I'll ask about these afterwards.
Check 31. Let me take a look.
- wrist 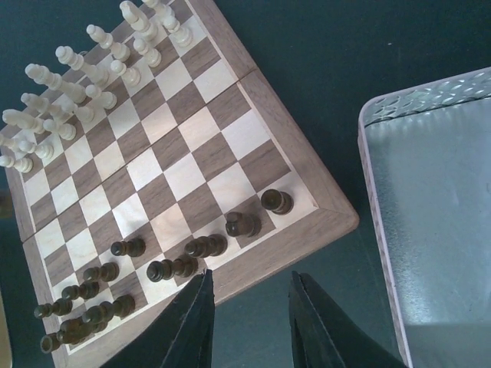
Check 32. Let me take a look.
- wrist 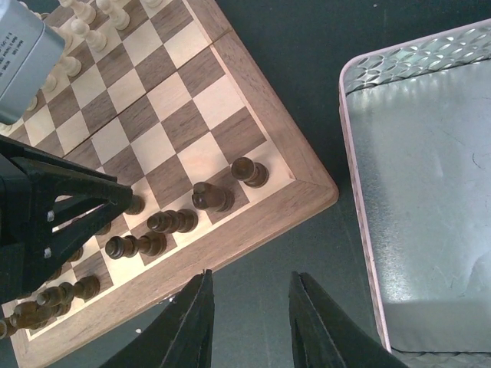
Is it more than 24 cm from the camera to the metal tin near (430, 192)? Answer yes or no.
No.
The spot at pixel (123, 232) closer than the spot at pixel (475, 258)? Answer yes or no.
No.
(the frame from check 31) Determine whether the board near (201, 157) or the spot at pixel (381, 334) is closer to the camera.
spot at pixel (381, 334)
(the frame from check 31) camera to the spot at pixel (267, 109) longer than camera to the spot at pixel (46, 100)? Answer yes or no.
No.
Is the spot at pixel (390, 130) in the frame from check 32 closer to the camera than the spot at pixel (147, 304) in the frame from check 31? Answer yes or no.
Yes.
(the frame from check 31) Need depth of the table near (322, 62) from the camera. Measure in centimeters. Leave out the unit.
24.9
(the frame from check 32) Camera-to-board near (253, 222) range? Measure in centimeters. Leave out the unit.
19.6
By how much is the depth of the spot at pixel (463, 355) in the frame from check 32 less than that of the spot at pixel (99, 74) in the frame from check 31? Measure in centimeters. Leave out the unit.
12.2
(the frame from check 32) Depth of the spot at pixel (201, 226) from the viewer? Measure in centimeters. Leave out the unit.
20.7
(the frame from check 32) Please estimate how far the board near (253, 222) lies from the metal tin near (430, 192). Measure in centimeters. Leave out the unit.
11.2
